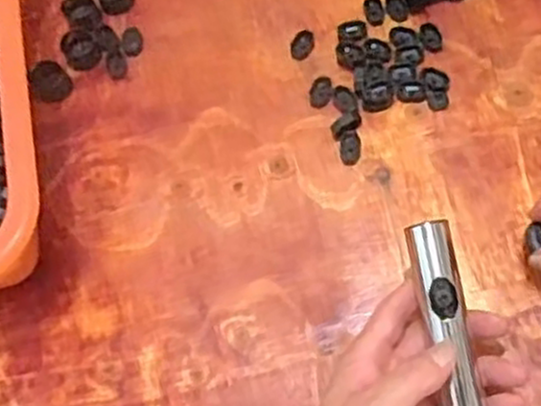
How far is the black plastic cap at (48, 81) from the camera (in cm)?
53.8
